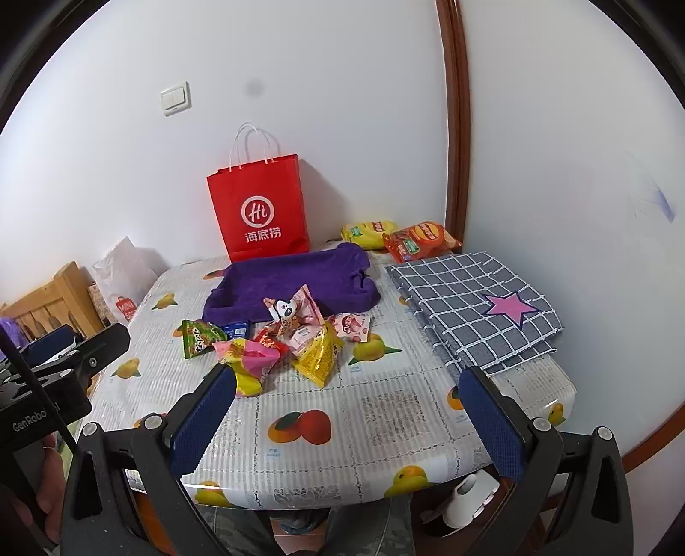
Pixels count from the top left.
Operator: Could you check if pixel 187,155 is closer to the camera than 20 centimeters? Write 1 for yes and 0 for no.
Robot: 0
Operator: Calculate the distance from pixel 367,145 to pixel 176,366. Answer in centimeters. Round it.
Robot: The vector from pixel 367,145 to pixel 176,366 has a length of 71 centimeters.
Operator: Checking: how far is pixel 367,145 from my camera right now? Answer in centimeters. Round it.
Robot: From the lens, pixel 367,145 is about 66 centimeters away.
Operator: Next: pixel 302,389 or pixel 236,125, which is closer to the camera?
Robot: Of pixel 302,389 and pixel 236,125, nearest the camera position is pixel 302,389.
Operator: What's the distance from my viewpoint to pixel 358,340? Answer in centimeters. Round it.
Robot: Pixel 358,340 sits 43 centimeters from the camera.
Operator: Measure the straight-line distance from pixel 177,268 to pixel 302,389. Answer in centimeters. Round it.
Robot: The real-world distance between pixel 177,268 and pixel 302,389 is approximately 66 centimeters.
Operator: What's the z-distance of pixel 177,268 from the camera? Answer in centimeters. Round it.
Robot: Seen from the camera, pixel 177,268 lies at a depth of 73 centimeters.
